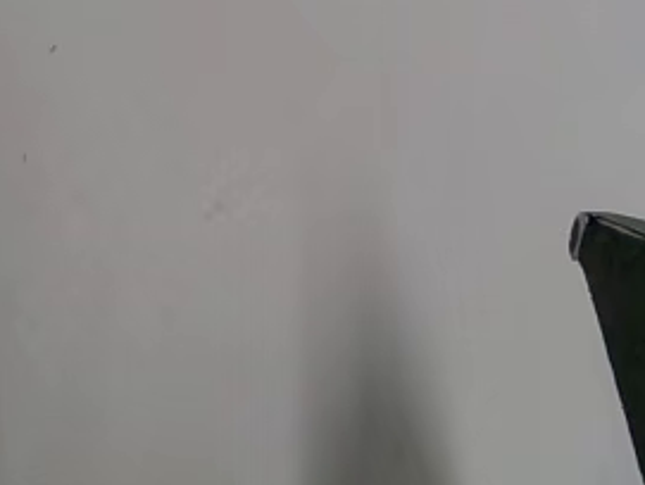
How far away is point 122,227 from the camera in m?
0.128

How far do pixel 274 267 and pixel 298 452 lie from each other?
2.8cm

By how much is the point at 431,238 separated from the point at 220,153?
0.115 ft

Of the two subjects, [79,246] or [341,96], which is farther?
[341,96]

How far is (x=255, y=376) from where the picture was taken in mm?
122

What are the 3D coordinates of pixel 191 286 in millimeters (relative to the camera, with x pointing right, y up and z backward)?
(-18, -6, -127)

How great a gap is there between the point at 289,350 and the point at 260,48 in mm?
60

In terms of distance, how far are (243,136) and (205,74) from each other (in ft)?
0.046

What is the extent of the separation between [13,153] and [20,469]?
47 mm

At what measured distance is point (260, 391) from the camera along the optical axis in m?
0.121

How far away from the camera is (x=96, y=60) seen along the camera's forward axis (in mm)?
146

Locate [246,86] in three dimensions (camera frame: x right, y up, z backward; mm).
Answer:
(-13, 26, -154)

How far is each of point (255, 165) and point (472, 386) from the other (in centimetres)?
4.5

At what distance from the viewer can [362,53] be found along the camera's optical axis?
0.171 meters

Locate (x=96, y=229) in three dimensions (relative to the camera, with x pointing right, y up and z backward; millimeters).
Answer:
(-31, 2, -126)

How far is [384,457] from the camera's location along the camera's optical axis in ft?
0.399

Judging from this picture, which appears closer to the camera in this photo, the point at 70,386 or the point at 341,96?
the point at 70,386

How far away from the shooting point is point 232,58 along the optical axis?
0.517ft

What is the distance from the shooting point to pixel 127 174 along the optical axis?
13.4 centimetres

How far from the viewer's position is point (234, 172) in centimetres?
14.2
